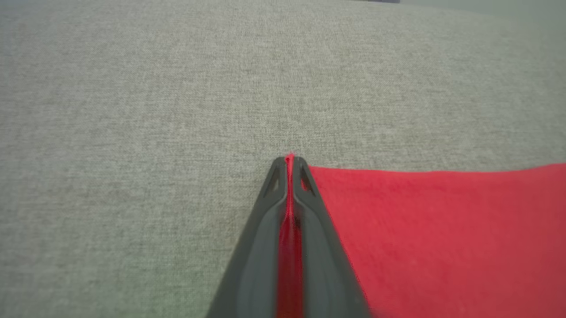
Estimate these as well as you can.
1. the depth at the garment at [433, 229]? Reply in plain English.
It's 8.8 centimetres away.
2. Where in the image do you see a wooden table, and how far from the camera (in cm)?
This image doesn't seem to have a wooden table in it.
